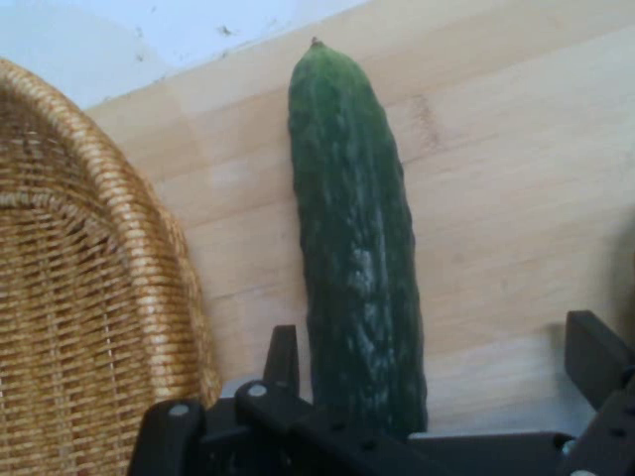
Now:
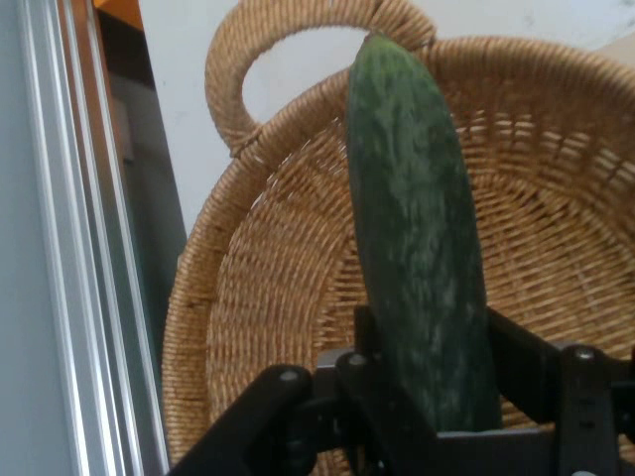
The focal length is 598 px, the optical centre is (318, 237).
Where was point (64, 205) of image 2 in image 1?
out of view
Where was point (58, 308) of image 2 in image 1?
out of view
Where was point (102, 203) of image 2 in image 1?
out of view
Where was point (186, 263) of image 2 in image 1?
out of view
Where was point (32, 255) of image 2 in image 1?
out of view
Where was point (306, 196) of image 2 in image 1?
out of view
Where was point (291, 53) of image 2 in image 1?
out of view
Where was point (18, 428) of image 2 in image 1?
out of view
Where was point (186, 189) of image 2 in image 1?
out of view
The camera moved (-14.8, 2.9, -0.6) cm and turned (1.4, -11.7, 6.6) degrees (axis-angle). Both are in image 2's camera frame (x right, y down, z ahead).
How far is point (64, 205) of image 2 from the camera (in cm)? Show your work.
In image 1: out of view, so can't triangulate
Estimated depth ≈ 43.4 cm
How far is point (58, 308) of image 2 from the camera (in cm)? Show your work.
In image 1: out of view, so can't triangulate
Estimated depth ≈ 41.9 cm
